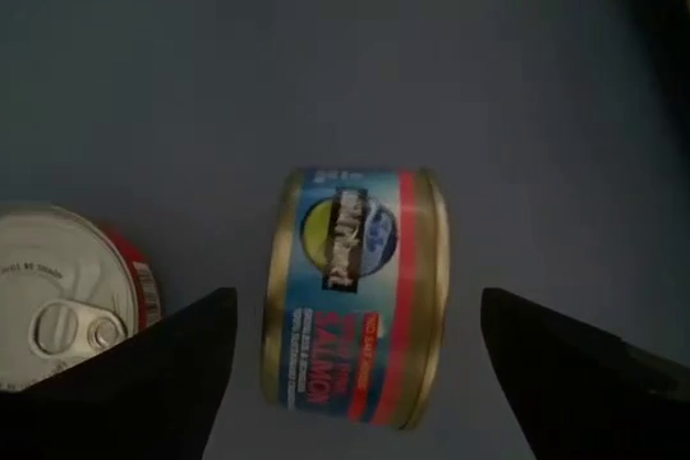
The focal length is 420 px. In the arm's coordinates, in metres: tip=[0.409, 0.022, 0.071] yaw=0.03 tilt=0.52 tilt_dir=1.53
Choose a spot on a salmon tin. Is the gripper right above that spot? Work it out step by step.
Salmon tin: at (354, 294)
Where the gripper would land: (361, 303)
Error right in the image ~ -0.003 m
Error up in the image ~ 0.002 m
Image right, in the arm's axes = (cos(yaw), sin(yaw)) = (cos(0.03), sin(0.03)) = (1.000, 0.030)
Image up, in the arm's axes = (-sin(yaw), cos(yaw)) = (-0.030, 1.000)
Move = error right * image right + error up * image up = -0.003 * (1.000, 0.030) + 0.002 * (-0.030, 1.000) = (-0.003, 0.002) m
Target = tip + move = (0.409, 0.022) + (-0.003, 0.002) = (0.406, 0.024) m
Distance to move = sqrt((-0.003)**2 + 0.002**2) = 0.004 m
Lined up (within 0.02 m)? 0.004 < 0.02, so yes
